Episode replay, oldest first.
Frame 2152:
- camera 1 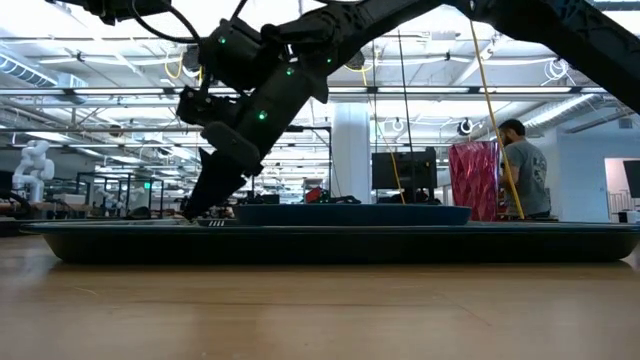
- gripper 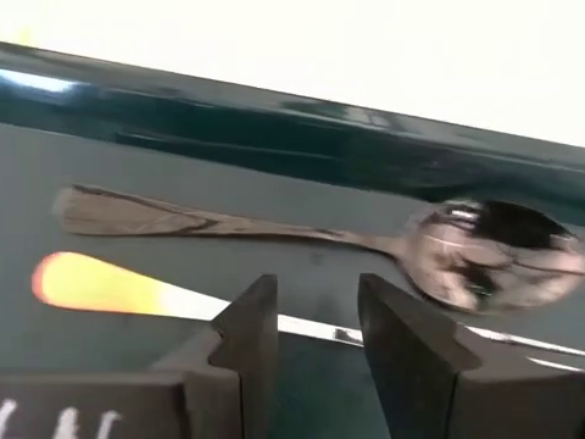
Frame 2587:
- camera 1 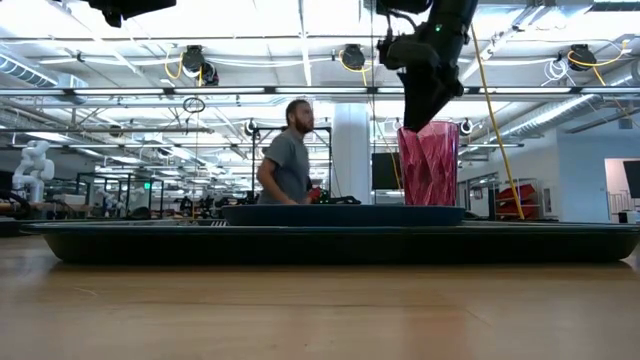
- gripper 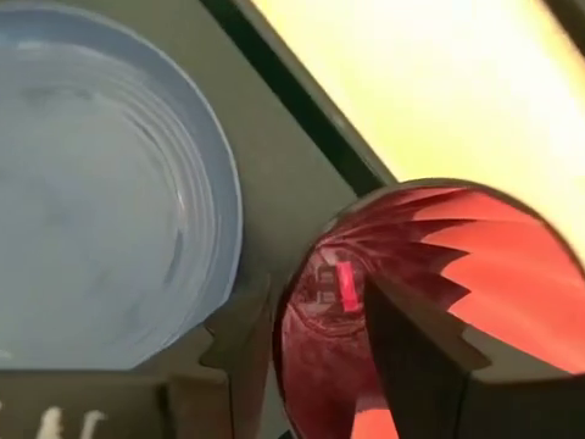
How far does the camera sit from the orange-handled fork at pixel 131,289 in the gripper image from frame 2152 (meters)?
Roughly 0.125 m
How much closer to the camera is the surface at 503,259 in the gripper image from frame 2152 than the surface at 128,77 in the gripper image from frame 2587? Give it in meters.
0.101 m
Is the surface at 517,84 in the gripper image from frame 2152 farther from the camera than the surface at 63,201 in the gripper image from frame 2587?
No
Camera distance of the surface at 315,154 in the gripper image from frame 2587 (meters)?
Roughly 0.250 m
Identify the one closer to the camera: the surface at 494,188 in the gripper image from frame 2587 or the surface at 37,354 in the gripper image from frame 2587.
The surface at 37,354 in the gripper image from frame 2587
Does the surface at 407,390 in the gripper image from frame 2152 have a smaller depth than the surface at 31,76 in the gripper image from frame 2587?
Yes
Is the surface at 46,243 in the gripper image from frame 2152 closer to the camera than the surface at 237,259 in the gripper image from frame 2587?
Yes
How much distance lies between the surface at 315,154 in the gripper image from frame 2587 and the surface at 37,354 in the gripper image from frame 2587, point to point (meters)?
Roughly 0.204 m
